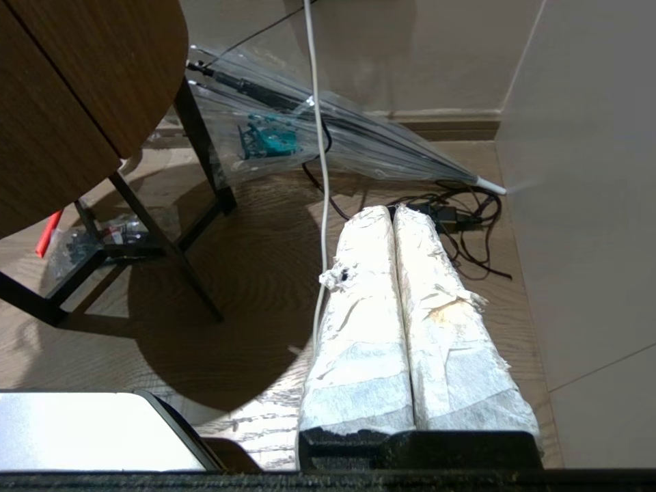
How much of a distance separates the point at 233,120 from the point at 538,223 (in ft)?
1.764

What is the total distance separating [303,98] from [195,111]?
19.8 cm

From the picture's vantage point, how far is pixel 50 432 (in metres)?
0.463

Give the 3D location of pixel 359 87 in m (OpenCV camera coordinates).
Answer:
(0.059, -0.296, 0.814)

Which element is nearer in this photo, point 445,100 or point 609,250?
point 609,250

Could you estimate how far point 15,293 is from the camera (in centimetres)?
69.0

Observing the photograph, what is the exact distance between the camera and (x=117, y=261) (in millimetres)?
857

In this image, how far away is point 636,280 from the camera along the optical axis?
16.69 inches

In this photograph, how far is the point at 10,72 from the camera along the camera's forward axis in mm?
271

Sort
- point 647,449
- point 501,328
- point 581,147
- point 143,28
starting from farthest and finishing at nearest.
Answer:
point 501,328 > point 581,147 > point 647,449 > point 143,28

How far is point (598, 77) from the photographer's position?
1.606 ft

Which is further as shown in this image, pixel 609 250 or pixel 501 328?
pixel 501 328

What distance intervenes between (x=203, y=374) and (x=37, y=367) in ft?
0.951

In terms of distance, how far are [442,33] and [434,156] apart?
227 mm

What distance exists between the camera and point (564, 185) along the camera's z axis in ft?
1.913

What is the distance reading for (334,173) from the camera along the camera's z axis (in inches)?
36.01

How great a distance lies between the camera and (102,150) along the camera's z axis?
35.5cm

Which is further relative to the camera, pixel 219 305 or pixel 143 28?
pixel 219 305

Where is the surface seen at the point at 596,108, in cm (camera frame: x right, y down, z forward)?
(31.7, -16.2, 49.3)

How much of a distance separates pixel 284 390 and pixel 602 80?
625 mm

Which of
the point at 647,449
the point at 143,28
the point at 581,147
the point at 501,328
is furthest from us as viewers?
the point at 501,328

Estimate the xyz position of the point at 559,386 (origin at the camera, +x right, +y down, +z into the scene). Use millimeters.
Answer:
(339, 206, 617)

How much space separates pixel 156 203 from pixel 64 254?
0.186 meters
